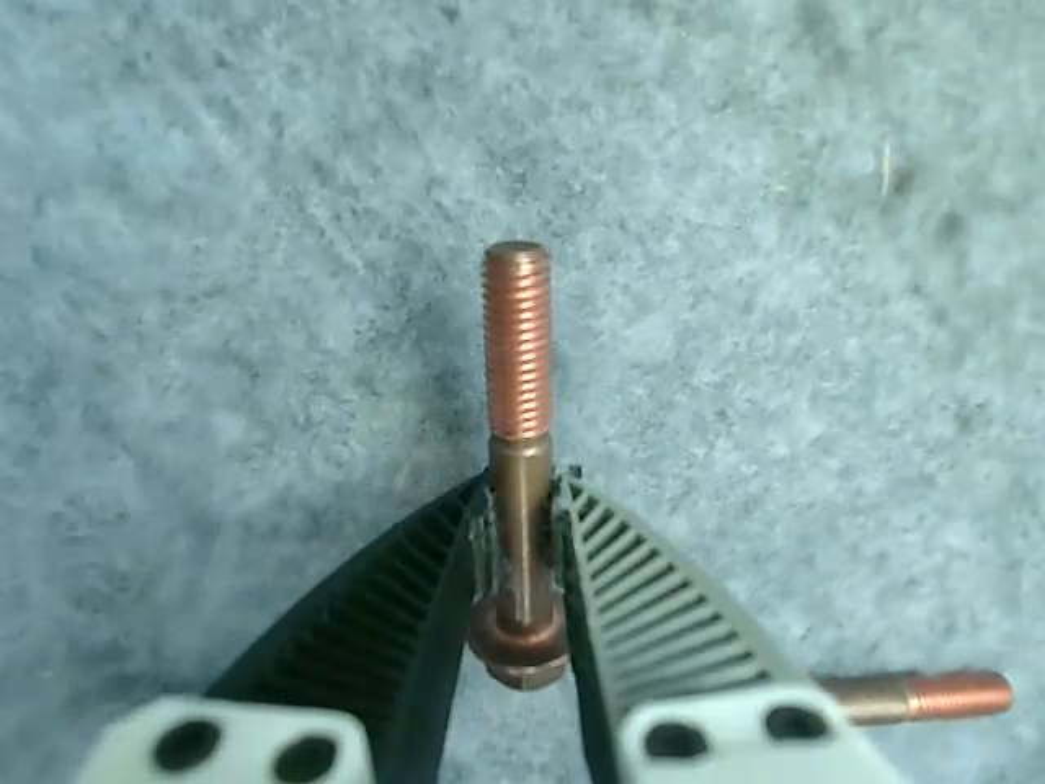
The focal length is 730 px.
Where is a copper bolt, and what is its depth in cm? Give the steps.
Position in the image: (902, 698)
Opposite edges: (914, 673), (916, 720)
Size in the image = sqrt((916 - 914)^2 + (720 - 673)^2) = 47 px
Physical size ≈ 1.0 cm
Distance from the camera = focal length * physical size / size in the image = 730 * 1.0 / 47 = 15.5 cm
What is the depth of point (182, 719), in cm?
7.4
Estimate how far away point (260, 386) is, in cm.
12.8
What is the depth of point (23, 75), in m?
0.108
